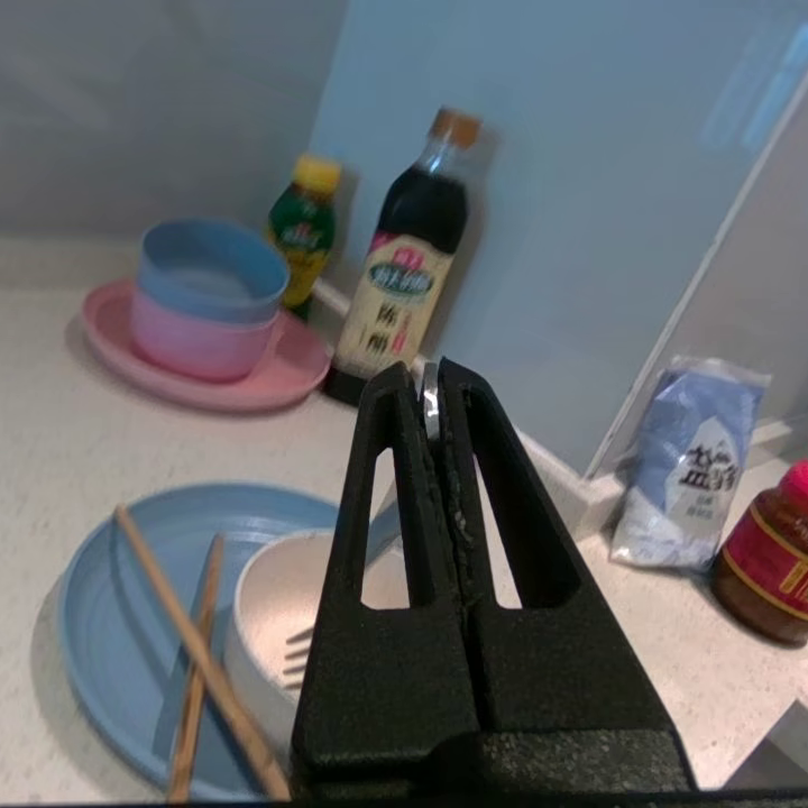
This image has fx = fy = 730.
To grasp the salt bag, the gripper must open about 7.5 centimeters.
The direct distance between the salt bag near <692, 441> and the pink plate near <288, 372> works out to 32.3 centimeters.
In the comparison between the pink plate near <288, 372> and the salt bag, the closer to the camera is the salt bag.
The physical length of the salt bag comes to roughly 16.0 centimeters.
